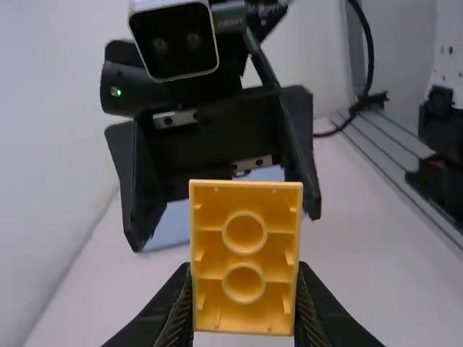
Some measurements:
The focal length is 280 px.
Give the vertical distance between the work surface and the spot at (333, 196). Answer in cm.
0.0 cm
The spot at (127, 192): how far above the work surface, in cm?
29.6 cm
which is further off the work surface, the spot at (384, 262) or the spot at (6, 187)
the spot at (6, 187)
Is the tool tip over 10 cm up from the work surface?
yes
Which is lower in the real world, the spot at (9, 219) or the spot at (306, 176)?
the spot at (9, 219)
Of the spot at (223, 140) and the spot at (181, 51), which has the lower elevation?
the spot at (223, 140)
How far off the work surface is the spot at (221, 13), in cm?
35.8 cm
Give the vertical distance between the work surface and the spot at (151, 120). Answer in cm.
31.2 cm
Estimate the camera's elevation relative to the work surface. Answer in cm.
35.4 cm
